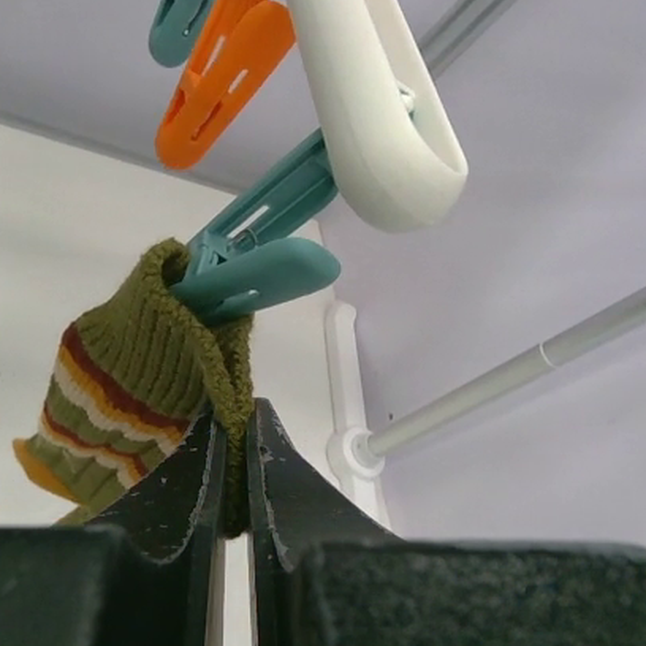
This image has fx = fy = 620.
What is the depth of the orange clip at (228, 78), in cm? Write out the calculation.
True span ≈ 2.0 cm
Endpoints: (189, 59), (254, 91)
Span in the image = sqrt((254 - 189)^2 + (91 - 59)^2) = 72 px
Depth = focal length * true span / span in the image = 620 * 2.0 / 72 = 17.2 cm
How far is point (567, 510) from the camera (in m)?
0.503
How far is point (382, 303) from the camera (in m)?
0.708
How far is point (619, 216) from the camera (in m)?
0.495
